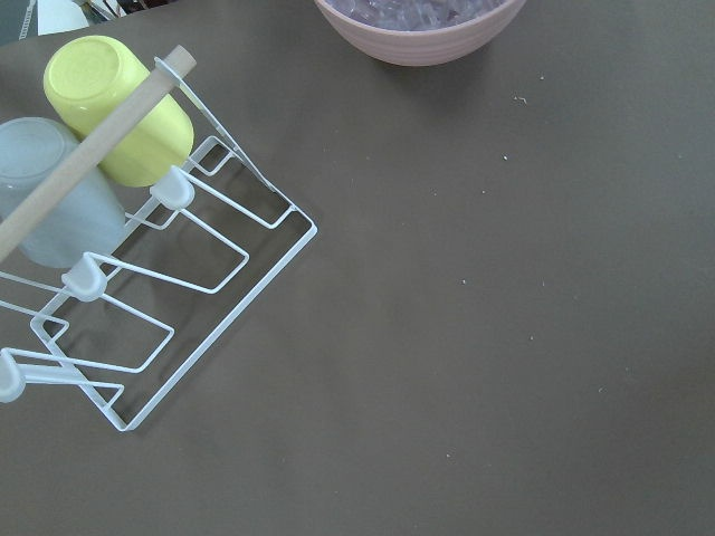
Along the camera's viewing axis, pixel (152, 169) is 367 mm out.
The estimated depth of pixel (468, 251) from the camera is 419 mm.
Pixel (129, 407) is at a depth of 428 mm.
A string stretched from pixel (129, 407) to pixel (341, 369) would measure 179 mm.
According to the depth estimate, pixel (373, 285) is 423 mm from the camera.
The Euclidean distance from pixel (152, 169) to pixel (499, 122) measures 280 mm.
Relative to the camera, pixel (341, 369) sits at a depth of 411 mm.
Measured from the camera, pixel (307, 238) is 438 mm away.
